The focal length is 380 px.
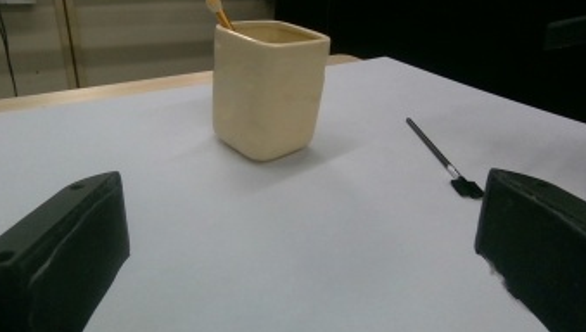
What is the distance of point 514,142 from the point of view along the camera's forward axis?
463mm

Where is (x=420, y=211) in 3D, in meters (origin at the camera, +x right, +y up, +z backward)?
(0.105, -0.038, -0.319)

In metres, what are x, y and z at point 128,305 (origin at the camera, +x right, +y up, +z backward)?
(-0.091, -0.077, -0.202)

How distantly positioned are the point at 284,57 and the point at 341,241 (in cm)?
14.6

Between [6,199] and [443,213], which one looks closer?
[6,199]

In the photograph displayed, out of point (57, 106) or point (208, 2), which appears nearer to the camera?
point (208, 2)

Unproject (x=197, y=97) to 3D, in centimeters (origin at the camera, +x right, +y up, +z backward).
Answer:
(-11.8, 8.5, -45.7)

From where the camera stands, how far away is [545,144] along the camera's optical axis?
1.543ft

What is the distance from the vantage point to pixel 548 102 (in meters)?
1.05

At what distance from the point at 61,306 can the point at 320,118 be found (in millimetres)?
409

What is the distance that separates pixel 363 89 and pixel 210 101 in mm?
237

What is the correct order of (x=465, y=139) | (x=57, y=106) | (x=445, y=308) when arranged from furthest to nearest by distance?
1. (x=465, y=139)
2. (x=57, y=106)
3. (x=445, y=308)

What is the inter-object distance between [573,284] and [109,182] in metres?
0.09

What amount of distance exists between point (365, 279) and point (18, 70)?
1.42 metres

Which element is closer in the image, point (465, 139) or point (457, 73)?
point (465, 139)

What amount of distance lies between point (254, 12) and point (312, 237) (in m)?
1.77

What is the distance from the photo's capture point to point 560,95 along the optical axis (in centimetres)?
102.4

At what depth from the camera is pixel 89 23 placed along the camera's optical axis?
51.59 inches

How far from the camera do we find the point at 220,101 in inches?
13.30

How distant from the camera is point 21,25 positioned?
3.775 feet

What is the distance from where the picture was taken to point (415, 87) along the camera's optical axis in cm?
60.6

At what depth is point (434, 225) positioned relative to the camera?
0.30 m

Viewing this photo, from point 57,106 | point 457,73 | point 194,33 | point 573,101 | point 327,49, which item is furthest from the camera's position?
point 194,33
